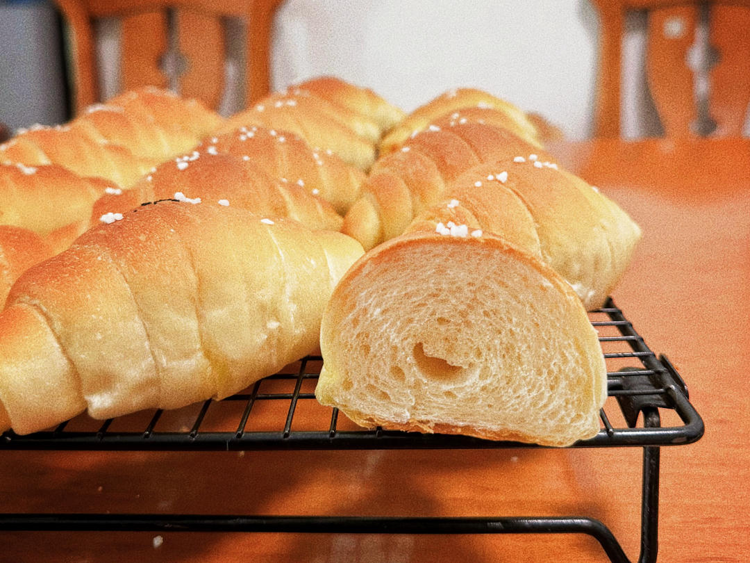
[request] Which is at less depth: the air hole in crumb at (434,365) or the wooden chair slat at (201,55)?
[reply] the air hole in crumb
[request] Determine whether the spot at pixel (58,208) is positioned farther from the camera than the sliced bread roll at (461,343).
[reply] yep
[request] Depth reading at the spot at pixel (17,395)? A rough figure will do. Don't use digits.
[reply] two hundred thirty-eight millimetres
[request] what is distance of the spot at pixel (720,386) to the camera
A rough figure will do. Don't use digits.
[reply] three hundred fifteen millimetres
[request] Estimate the distance from the camera to the spot at pixel (630,19). A rough figure will do. Don't use digits.
[reply] nine hundred sixty millimetres
[request] Distance from the sliced bread roll at (461,343) to the wooden chair slat at (201,55)? A rough figure will do. Don't use digits.
[reply] eight hundred thirty millimetres
[request] The spot at pixel (58,208) to the air hole in crumb at (434,365), how far? A rough figure will do. Don't use digits.
[reply] two hundred twenty-one millimetres
